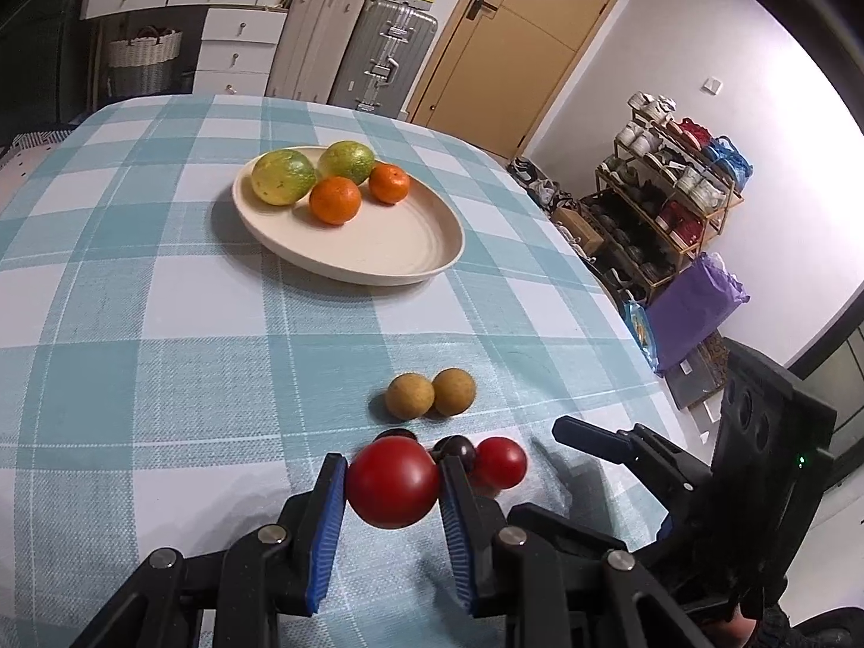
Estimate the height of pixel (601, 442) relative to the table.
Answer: 1.4 inches
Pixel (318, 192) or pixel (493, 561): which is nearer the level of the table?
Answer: pixel (318, 192)
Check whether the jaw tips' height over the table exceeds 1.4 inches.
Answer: yes
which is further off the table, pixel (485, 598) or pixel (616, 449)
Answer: pixel (485, 598)
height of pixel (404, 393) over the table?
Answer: 0.8 inches
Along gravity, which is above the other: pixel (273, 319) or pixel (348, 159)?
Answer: pixel (348, 159)
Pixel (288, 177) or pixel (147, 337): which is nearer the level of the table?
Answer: pixel (147, 337)
